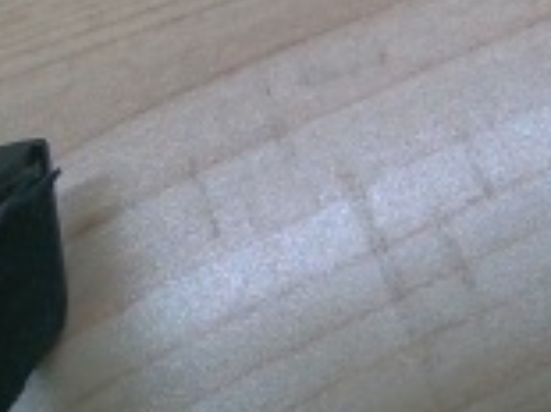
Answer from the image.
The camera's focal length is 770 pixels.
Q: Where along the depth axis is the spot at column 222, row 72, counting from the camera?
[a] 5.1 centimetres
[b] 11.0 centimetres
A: b
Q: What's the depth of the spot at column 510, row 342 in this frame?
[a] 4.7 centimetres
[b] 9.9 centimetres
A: b
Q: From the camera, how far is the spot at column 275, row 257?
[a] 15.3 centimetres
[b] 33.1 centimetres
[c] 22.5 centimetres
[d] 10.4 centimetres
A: d
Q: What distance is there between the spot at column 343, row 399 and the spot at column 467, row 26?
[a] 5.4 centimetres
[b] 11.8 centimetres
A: a
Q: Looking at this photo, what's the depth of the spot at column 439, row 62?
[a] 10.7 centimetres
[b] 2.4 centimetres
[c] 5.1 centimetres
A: a
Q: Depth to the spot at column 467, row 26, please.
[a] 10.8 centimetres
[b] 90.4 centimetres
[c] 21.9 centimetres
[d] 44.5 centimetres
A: a
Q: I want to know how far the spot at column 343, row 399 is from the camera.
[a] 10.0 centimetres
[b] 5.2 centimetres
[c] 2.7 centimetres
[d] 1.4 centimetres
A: a
